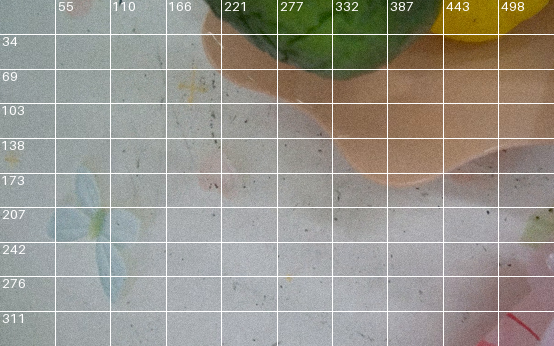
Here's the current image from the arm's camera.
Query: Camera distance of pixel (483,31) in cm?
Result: 12.0 cm
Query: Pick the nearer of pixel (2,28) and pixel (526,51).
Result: pixel (526,51)
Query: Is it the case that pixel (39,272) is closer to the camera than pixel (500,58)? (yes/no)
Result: no
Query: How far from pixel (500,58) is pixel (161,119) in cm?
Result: 23.5 cm
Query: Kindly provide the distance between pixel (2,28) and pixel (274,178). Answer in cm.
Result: 31.8 cm
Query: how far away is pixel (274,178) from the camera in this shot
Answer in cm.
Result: 22.3 cm
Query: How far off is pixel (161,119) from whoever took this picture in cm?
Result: 26.0 cm
